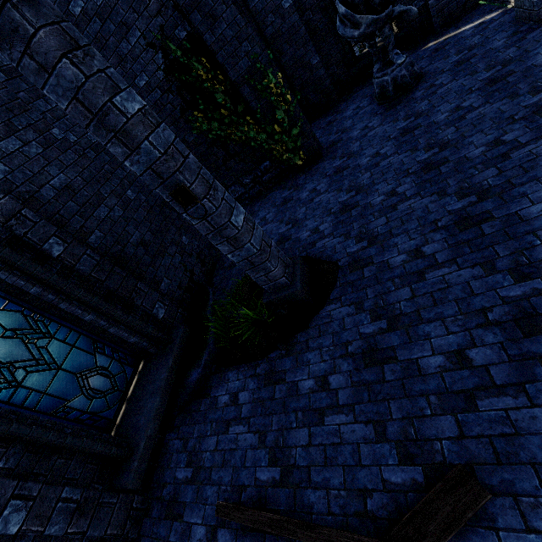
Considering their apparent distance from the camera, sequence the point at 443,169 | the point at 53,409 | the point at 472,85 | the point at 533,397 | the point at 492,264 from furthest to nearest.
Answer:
the point at 472,85
the point at 443,169
the point at 53,409
the point at 492,264
the point at 533,397

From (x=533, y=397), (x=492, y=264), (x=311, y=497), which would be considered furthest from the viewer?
(x=492, y=264)

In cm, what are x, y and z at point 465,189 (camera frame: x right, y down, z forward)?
(274, -115, 381)

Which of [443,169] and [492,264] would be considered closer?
[492,264]

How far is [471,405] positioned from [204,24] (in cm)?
744

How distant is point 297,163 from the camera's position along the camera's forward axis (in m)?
7.24

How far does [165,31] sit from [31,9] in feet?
15.7

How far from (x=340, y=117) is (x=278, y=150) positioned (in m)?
2.62

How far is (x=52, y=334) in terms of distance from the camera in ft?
13.4

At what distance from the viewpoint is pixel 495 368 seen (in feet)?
8.05

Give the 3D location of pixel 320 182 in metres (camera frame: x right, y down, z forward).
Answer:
(1.18, -2.10, 6.44)

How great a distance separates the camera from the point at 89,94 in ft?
7.81

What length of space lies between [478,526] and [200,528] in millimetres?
2931

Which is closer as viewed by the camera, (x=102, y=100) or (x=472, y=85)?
(x=102, y=100)

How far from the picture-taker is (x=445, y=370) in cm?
268

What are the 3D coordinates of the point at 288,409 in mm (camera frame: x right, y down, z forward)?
(221, 1766, 3457)

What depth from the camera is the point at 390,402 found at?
280 cm

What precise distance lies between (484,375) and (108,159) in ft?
22.9

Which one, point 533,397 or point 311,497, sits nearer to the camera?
point 533,397

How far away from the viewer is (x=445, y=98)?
213 inches

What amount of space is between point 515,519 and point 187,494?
11.6 ft

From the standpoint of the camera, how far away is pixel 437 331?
294cm

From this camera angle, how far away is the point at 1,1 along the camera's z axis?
6.49 feet
